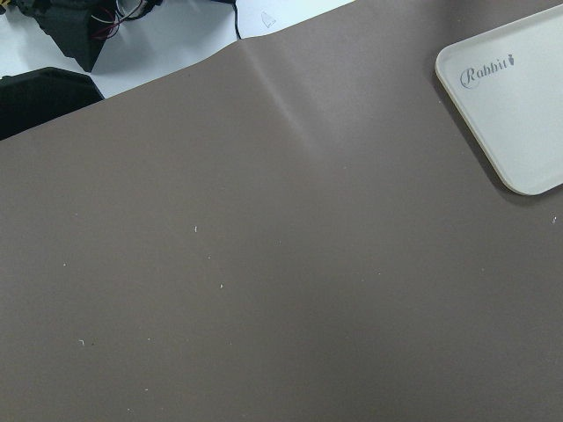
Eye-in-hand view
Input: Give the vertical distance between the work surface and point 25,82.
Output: around 0.045 meters
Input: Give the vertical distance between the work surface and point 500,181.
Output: around 0.000 meters
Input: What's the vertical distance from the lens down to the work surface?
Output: around 0.456 meters
